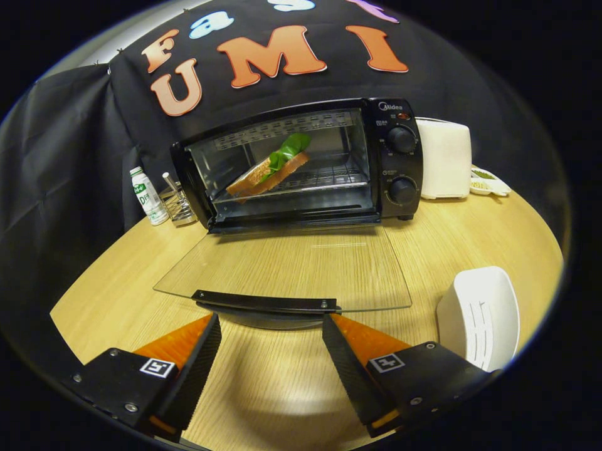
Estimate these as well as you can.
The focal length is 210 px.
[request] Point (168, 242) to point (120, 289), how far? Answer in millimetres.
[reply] Estimated: 161 mm.
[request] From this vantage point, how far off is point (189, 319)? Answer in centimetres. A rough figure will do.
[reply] Point (189, 319) sits about 19 cm away.
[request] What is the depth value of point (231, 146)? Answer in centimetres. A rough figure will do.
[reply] Depth: 24 cm.
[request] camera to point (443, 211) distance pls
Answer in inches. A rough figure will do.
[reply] 11 in or so.
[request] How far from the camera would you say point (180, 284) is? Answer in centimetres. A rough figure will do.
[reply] It's roughly 24 cm from the lens.
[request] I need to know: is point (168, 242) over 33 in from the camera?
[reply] no
